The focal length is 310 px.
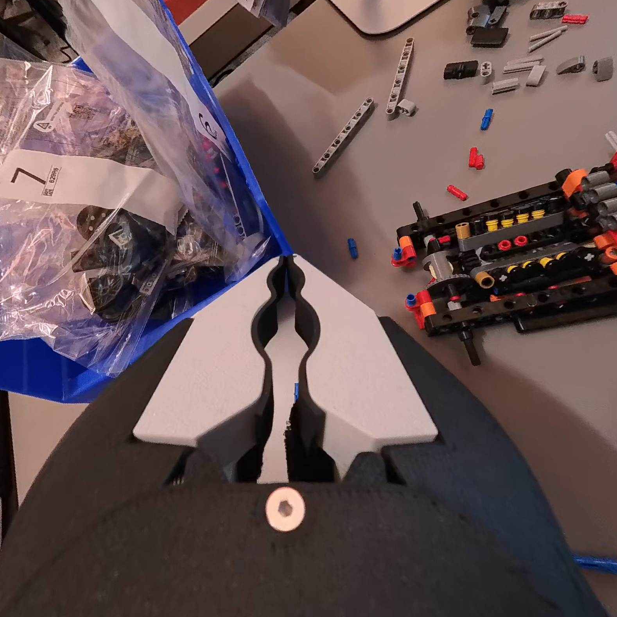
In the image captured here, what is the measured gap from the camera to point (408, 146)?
0.857ft

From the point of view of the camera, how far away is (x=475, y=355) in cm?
19.1

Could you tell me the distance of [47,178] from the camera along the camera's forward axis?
201 mm

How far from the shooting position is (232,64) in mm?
369

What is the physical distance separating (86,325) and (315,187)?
20.8cm

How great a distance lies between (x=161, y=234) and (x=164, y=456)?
7.86 inches

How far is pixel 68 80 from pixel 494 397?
398 millimetres

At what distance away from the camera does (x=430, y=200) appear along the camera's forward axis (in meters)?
0.242

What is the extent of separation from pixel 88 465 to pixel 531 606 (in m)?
0.071

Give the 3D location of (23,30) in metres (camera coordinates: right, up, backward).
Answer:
(-2.656, 2.592, -2.588)

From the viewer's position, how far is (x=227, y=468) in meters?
0.075

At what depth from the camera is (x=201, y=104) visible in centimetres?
20.0

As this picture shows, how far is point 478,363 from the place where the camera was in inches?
7.47

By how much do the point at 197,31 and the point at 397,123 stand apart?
0.354 m

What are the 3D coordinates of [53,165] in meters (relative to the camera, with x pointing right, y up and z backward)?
(-0.181, 0.102, -0.204)

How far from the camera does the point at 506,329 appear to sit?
205 mm

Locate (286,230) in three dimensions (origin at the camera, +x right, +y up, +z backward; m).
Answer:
(-0.021, 0.070, -0.273)

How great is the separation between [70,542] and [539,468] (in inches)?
8.46
